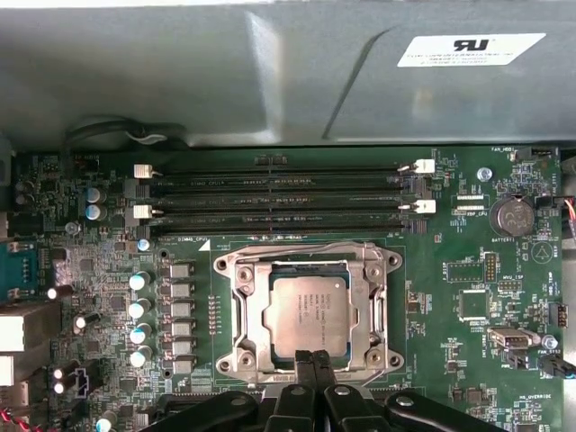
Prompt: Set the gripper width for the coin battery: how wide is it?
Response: Approximately 2.3 cm.

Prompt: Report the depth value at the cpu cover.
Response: Approximately 18.9 cm.

